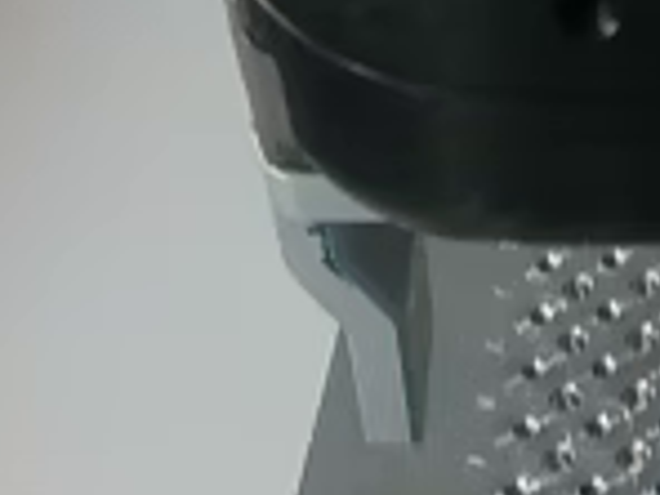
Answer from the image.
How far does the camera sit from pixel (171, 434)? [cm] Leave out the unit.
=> 136.9
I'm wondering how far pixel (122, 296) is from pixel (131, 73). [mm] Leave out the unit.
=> 369
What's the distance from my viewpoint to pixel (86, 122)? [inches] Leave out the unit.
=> 68.0
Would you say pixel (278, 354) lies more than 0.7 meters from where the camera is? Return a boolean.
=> True
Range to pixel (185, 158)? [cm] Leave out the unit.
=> 162.9
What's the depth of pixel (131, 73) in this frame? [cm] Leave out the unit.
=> 176.4
